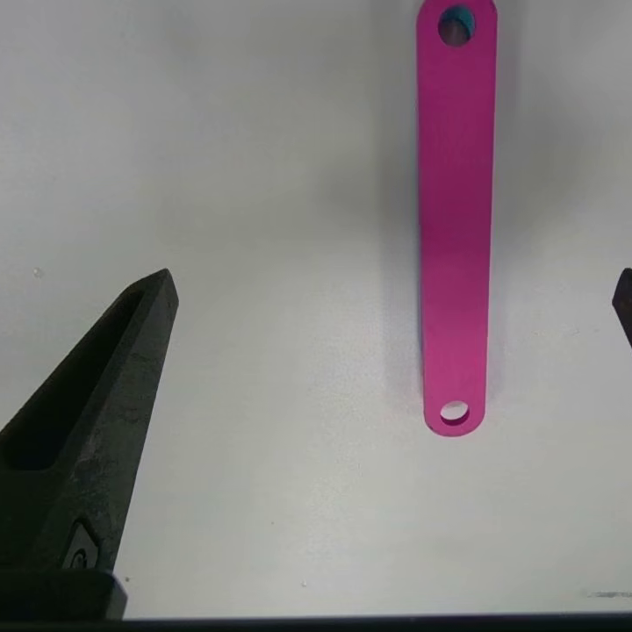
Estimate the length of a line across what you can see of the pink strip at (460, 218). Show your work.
Physical size: about 2.0 cm
Endpoints: (419, 218), (490, 218)
Size in the image = 490 - 419 = 71 px
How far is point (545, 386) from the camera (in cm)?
19.4
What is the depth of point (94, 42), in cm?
14.6
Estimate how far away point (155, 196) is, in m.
0.16
